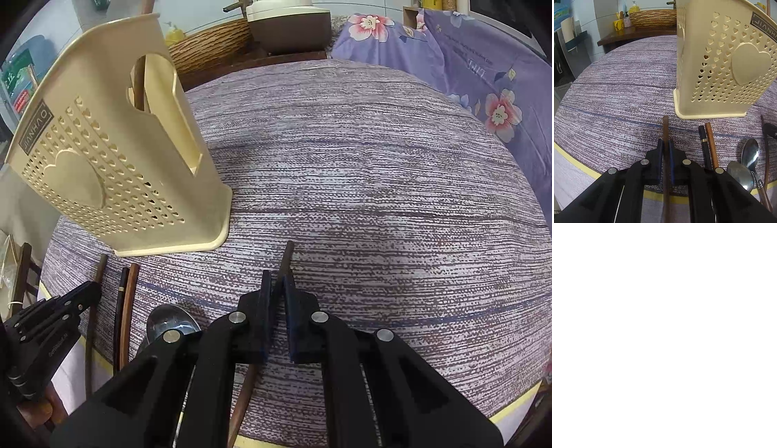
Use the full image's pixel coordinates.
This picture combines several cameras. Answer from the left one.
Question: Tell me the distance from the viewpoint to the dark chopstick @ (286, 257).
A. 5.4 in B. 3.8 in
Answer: A. 5.4 in

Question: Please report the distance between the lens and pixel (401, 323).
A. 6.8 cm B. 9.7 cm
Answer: B. 9.7 cm

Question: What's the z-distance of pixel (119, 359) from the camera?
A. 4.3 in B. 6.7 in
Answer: A. 4.3 in

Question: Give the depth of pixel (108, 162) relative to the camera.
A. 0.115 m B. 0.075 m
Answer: B. 0.075 m

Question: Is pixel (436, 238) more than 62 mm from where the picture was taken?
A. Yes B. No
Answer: A. Yes

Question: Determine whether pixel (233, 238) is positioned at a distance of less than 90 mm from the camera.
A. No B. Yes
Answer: A. No

